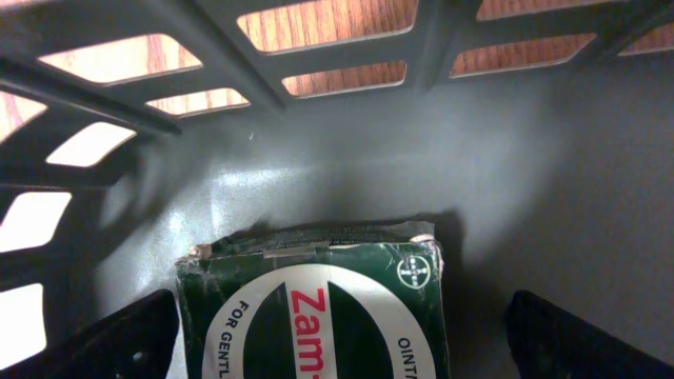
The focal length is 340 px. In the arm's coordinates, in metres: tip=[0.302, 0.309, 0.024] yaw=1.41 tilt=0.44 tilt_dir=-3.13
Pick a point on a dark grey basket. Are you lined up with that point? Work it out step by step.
Dark grey basket: pixel (548, 158)
Spot straight below the gripper: (336, 310)
Error right in the picture ≈ 0.058 m
Error up in the picture ≈ 0.043 m
Picture right, in the arm's axes = (cos(yaw), sin(yaw)) = (cos(1.41), sin(1.41)) = (0.160, 0.987)
Picture up, in the arm's axes = (-sin(yaw), cos(yaw)) = (-0.987, 0.160)
Move = error right · picture right + error up · picture up = 0.058 · (0.160, 0.987) + 0.043 · (-0.987, 0.160) = (-0.033, 0.064) m
Goal = tip + move = (0.302, 0.309) + (-0.033, 0.064) = (0.269, 0.373) m
Length of the move = √((-0.033)² + 0.064²) = 0.072 m
Lined up (within 0.02 m)? 0.072 ≥ 0.02, so no
